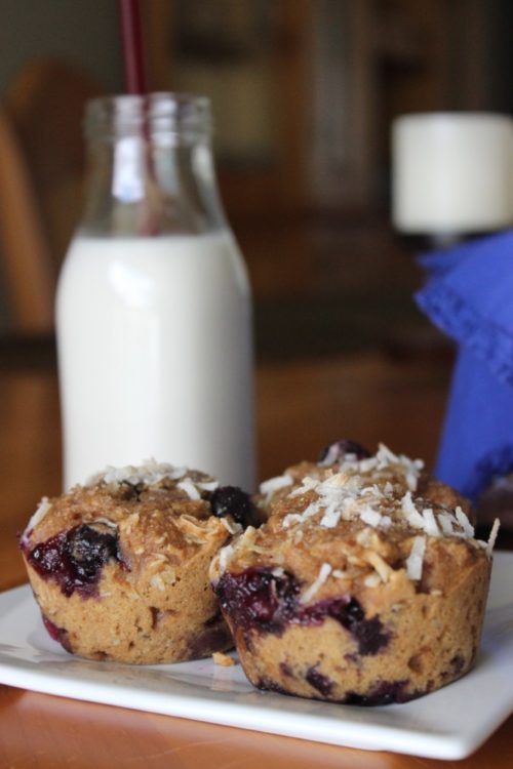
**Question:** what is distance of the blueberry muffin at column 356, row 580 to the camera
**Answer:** Roughly 424 mm.

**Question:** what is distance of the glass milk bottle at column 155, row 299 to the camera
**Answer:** Roughly 598 mm.

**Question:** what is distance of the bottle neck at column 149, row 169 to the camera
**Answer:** Roughly 603 mm.

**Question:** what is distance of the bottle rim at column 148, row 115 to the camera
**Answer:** Roughly 595 mm.

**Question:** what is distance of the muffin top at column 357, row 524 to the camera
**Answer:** Roughly 439 mm.

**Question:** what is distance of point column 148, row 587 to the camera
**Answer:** Roughly 456 mm.

